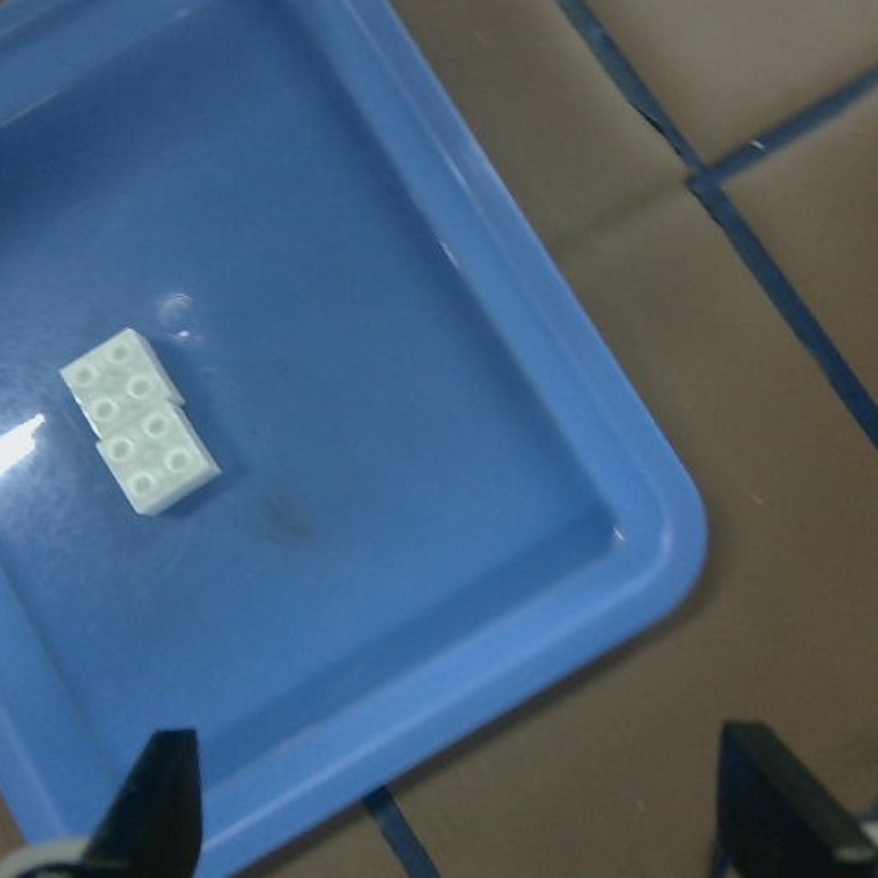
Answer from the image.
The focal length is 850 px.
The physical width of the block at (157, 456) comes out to 0.033 m.
